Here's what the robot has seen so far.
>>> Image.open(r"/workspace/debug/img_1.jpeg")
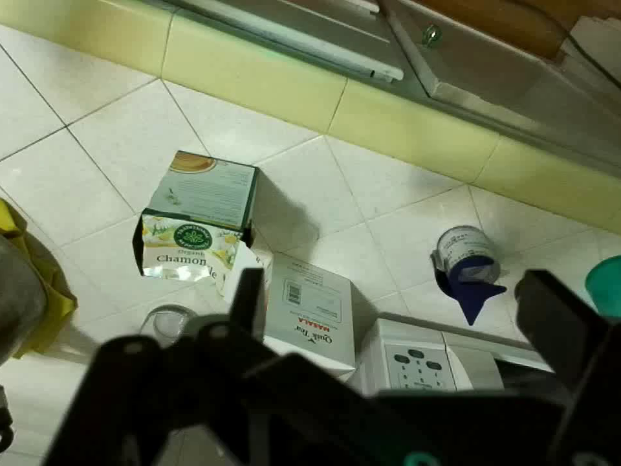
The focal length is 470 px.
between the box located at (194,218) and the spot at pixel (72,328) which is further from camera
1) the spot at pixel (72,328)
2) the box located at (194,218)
1) the spot at pixel (72,328)
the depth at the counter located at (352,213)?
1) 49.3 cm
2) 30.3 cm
1) 49.3 cm
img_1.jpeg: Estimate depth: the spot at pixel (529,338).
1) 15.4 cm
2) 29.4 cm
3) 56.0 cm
1) 15.4 cm
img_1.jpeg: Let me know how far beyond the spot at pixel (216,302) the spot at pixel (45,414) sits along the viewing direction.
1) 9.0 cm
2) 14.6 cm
2) 14.6 cm
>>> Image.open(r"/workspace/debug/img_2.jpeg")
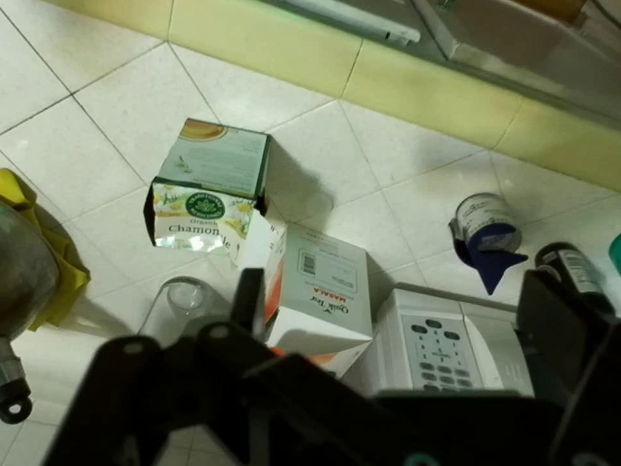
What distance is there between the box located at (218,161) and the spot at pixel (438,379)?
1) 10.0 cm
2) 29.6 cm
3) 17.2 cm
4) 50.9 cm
2) 29.6 cm
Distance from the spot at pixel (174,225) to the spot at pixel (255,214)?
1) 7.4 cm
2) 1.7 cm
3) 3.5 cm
1) 7.4 cm
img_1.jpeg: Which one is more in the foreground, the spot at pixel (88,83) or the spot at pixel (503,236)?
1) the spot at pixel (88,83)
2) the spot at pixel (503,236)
1) the spot at pixel (88,83)
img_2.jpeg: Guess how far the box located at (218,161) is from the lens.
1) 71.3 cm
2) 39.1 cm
2) 39.1 cm
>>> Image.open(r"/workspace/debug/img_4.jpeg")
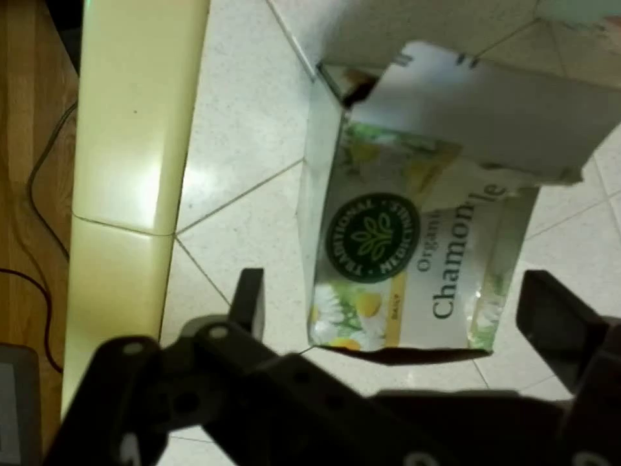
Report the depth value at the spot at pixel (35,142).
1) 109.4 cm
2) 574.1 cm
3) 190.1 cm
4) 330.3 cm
1) 109.4 cm
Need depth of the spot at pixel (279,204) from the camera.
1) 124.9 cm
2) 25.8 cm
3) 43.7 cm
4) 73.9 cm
2) 25.8 cm
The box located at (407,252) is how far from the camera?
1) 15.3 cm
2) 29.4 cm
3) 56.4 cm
1) 15.3 cm
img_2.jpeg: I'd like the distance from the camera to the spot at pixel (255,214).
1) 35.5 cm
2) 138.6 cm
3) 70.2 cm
1) 35.5 cm
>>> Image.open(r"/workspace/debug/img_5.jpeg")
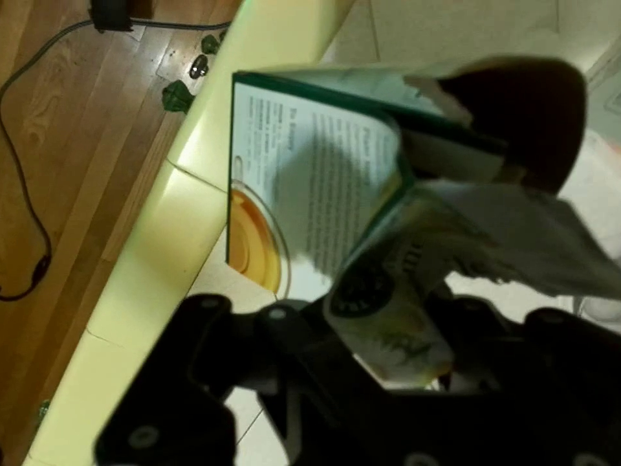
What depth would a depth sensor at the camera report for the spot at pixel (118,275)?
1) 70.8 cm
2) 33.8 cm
2) 33.8 cm
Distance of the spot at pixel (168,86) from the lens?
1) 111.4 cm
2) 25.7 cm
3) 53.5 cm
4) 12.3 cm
1) 111.4 cm
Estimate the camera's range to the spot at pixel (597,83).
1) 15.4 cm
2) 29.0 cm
2) 29.0 cm
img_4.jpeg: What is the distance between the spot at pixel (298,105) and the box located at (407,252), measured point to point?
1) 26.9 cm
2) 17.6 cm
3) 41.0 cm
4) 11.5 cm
4) 11.5 cm
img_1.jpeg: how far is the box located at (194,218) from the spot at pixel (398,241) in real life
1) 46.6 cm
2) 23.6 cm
2) 23.6 cm
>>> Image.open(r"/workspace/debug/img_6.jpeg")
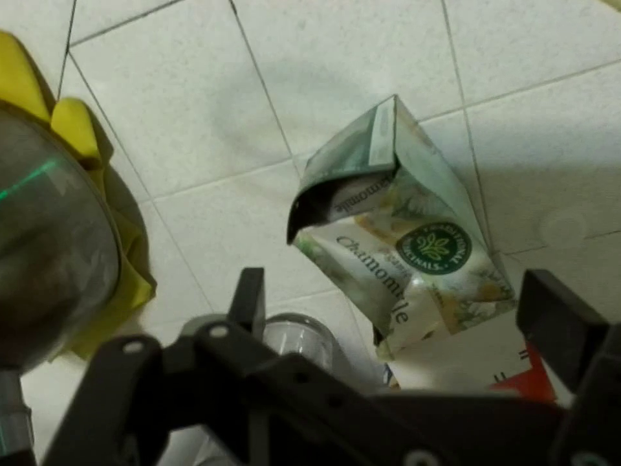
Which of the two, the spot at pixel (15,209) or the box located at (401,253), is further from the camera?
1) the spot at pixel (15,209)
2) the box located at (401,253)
1) the spot at pixel (15,209)
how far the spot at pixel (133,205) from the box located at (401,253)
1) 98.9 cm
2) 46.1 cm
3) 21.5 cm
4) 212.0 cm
3) 21.5 cm
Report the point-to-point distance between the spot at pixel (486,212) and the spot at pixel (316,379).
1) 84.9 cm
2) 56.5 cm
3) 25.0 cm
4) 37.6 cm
3) 25.0 cm
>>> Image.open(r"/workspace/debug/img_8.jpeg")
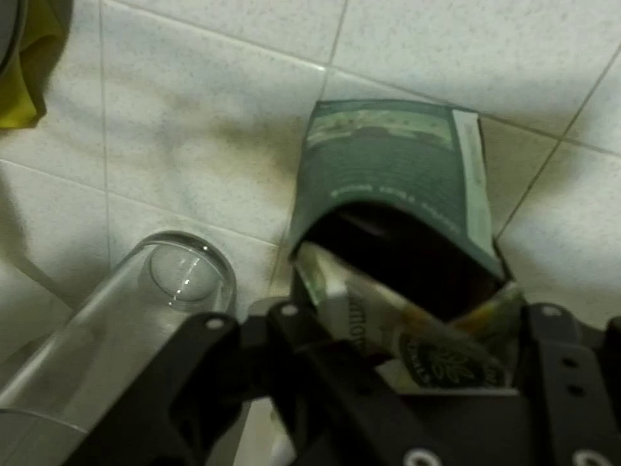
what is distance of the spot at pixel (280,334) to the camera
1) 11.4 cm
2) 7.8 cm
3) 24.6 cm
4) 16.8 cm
1) 11.4 cm
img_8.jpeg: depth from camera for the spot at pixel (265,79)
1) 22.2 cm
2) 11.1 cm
1) 22.2 cm
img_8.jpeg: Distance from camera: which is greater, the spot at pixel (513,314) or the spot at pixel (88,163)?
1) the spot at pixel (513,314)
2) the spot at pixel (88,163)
2) the spot at pixel (88,163)
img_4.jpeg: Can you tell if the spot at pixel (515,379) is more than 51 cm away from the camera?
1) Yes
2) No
2) No
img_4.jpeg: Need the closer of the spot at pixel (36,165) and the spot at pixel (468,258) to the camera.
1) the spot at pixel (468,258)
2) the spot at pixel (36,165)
1) the spot at pixel (468,258)
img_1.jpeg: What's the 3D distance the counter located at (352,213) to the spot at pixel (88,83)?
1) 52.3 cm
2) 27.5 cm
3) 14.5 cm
2) 27.5 cm
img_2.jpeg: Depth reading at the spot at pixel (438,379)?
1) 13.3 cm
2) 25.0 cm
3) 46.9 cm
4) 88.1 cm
3) 46.9 cm
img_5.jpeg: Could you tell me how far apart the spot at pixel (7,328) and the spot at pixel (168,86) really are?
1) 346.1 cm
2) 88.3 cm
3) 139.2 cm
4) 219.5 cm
2) 88.3 cm
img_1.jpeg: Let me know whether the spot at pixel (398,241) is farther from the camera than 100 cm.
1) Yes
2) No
2) No
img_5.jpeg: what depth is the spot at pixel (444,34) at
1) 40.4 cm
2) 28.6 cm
2) 28.6 cm
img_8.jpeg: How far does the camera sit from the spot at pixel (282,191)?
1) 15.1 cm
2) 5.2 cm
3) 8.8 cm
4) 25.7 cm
4) 25.7 cm
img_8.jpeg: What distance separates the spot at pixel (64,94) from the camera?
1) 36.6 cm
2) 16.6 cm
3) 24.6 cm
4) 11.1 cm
3) 24.6 cm
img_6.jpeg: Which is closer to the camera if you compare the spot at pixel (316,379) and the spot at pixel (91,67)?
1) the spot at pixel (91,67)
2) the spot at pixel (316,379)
2) the spot at pixel (316,379)
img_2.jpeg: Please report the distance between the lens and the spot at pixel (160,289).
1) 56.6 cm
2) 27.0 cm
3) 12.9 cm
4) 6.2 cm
1) 56.6 cm
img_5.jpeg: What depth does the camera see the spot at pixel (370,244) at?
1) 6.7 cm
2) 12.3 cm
2) 12.3 cm
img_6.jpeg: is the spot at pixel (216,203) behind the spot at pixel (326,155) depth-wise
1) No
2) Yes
2) Yes
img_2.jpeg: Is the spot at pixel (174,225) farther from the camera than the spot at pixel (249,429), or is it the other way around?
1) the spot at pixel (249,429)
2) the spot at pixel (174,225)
2) the spot at pixel (174,225)
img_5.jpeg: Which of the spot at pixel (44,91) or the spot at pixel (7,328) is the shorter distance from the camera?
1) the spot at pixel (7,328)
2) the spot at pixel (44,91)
2) the spot at pixel (44,91)
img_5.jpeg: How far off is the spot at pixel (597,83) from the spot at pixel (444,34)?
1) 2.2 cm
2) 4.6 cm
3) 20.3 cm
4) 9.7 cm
4) 9.7 cm
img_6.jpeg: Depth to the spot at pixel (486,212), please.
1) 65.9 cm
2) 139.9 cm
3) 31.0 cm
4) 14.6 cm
3) 31.0 cm
